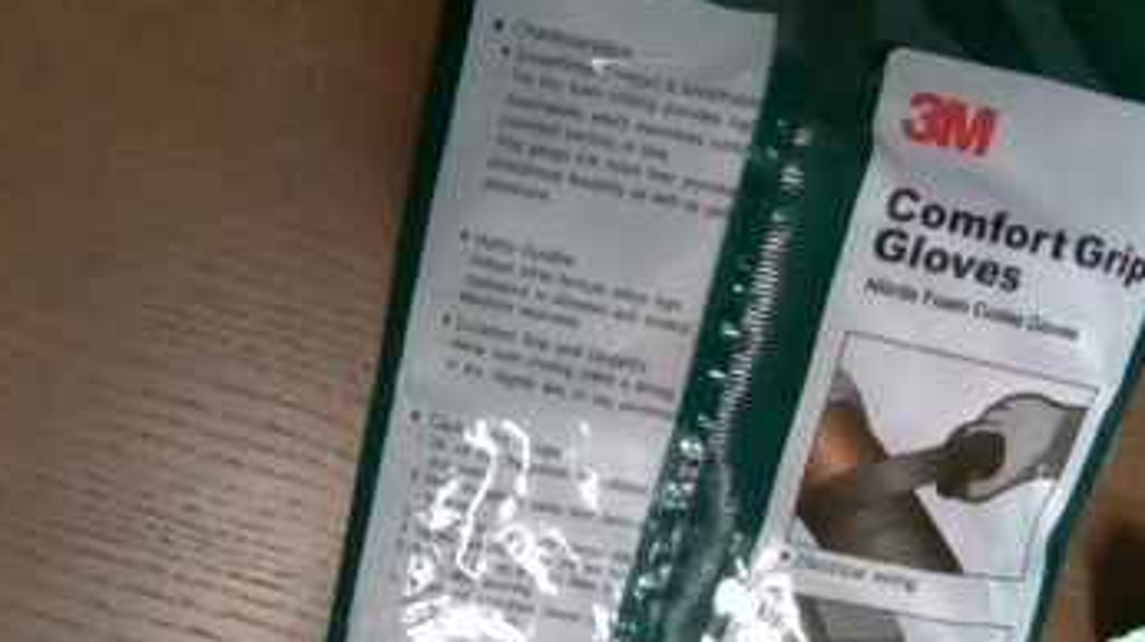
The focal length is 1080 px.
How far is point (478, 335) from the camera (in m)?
0.191
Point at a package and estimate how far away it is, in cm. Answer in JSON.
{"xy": [842, 114], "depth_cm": 17.7}
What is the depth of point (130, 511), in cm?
21.7
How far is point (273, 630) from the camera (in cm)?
22.3
